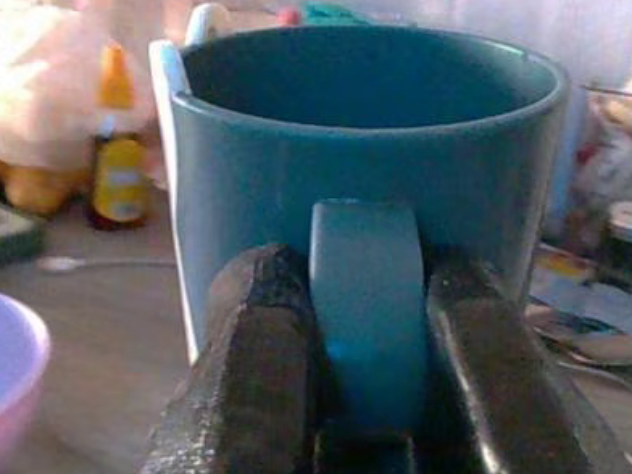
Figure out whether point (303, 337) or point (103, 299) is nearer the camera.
point (303, 337)

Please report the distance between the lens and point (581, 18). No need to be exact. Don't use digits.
fifty-five centimetres

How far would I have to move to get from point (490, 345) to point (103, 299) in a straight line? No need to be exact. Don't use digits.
thirty-eight centimetres

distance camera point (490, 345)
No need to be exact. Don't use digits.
seven centimetres

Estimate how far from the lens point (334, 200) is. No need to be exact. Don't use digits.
nine centimetres

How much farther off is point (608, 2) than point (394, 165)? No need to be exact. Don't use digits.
forty-five centimetres

